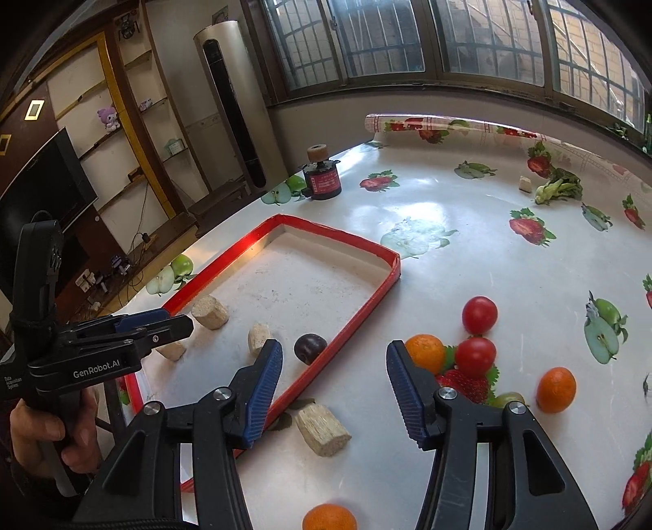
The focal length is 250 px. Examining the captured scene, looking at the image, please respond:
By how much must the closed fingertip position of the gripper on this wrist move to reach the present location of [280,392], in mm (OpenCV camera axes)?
(-45, 59, 66)

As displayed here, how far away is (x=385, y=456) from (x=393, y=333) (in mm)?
106

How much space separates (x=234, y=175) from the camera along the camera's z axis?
2.004m

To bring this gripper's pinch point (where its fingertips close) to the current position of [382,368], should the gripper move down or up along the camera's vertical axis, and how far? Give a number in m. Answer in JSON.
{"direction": "down", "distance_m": 0.035}

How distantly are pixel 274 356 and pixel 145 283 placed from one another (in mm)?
1813

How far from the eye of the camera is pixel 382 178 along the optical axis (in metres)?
0.432

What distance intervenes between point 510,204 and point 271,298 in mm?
373

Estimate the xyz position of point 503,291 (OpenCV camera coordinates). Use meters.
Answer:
(0.173, 0.011, 0.213)

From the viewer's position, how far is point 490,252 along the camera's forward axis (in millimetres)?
250

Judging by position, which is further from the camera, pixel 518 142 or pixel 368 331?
pixel 518 142

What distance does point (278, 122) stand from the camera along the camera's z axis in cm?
178.9

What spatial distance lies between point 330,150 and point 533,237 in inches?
68.67

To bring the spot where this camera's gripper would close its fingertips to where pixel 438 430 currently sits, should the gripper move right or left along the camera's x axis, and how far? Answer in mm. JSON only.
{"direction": "right", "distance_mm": 32}

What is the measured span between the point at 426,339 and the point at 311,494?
145mm

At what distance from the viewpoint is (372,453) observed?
0.486 ft

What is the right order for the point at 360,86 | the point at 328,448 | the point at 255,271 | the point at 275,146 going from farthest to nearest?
the point at 275,146 > the point at 360,86 > the point at 255,271 > the point at 328,448

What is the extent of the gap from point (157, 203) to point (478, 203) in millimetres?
2175

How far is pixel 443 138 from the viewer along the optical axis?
47.3cm

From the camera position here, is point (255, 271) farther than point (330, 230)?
Yes

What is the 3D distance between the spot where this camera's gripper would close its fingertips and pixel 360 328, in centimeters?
10.0

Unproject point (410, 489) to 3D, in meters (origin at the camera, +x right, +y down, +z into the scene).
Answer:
(0.054, 0.144, 0.122)

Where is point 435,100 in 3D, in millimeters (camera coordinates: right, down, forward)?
(531, -929, 970)

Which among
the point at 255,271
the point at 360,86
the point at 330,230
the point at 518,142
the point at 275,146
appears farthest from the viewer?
the point at 275,146

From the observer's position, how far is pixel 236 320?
0.262 m

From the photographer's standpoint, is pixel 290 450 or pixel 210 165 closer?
pixel 290 450

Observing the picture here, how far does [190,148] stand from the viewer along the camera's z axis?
151.9cm

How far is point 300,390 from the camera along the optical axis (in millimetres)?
183
